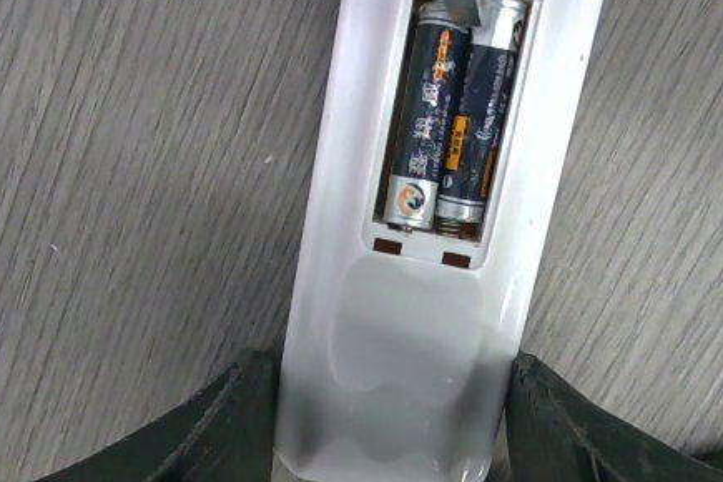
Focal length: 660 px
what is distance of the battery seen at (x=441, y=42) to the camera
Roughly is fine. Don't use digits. One hundred twenty millimetres
